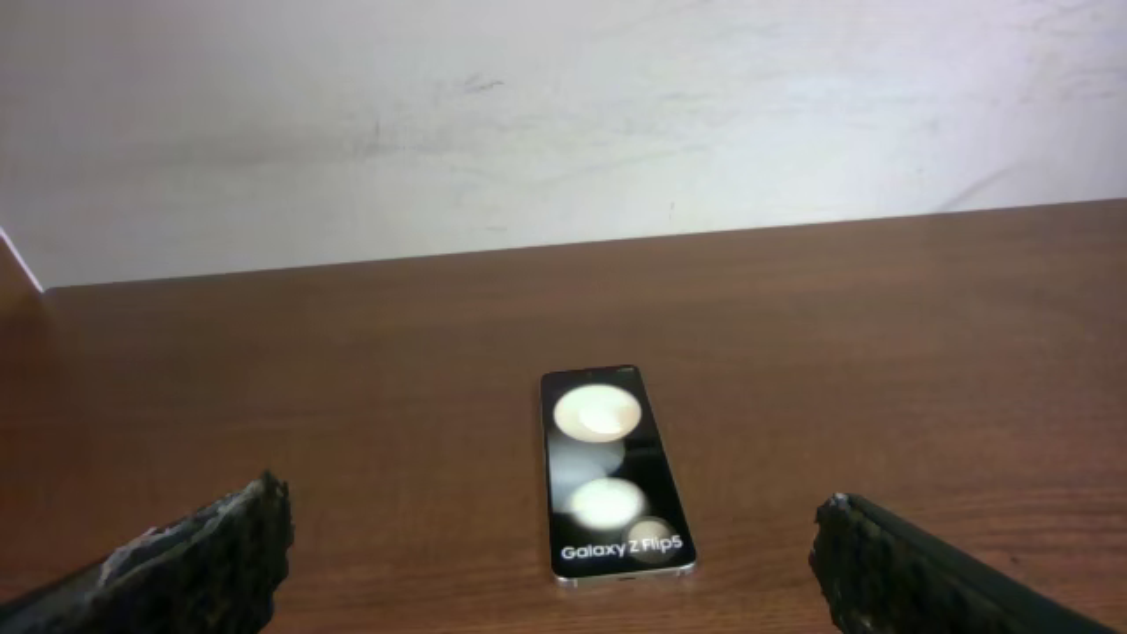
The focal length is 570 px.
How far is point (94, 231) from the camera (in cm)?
59.9
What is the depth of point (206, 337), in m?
0.506
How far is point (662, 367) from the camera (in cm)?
42.2
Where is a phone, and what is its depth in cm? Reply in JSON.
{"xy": [620, 538], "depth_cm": 28.7}
